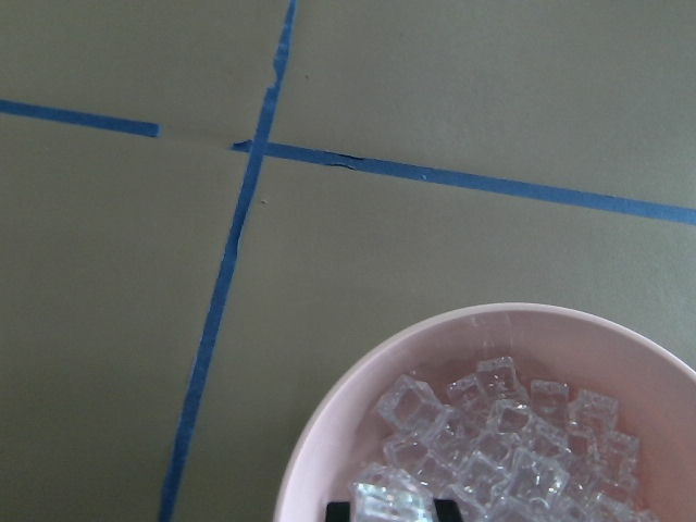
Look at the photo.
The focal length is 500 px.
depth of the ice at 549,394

Approx. 9.8 inches

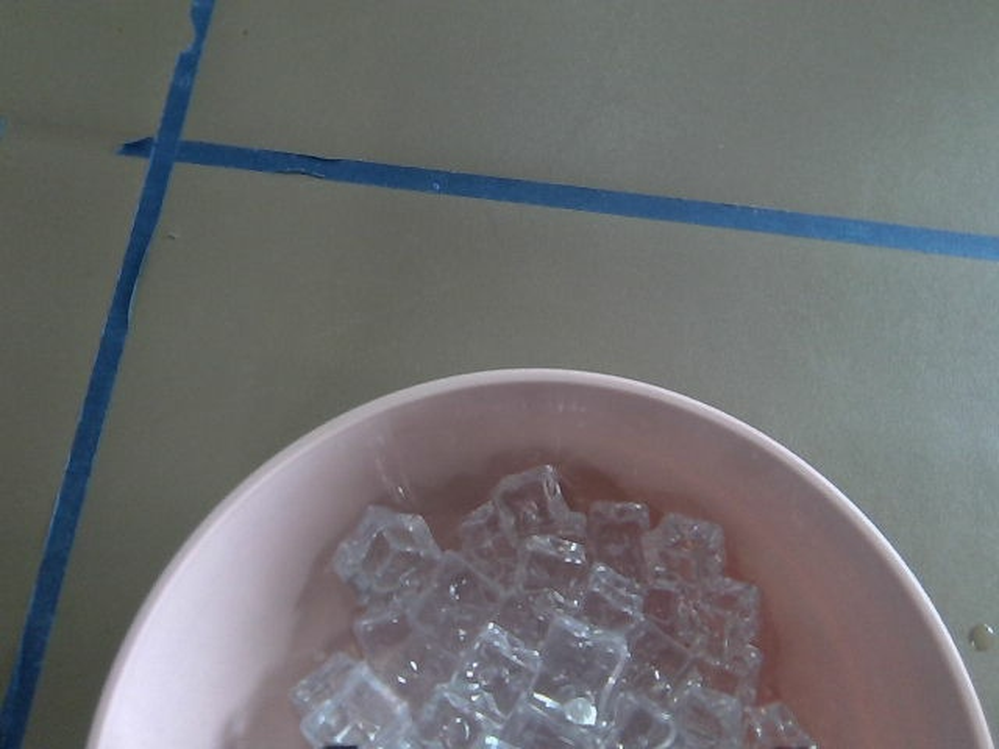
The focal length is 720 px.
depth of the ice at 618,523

Approx. 9.2 inches

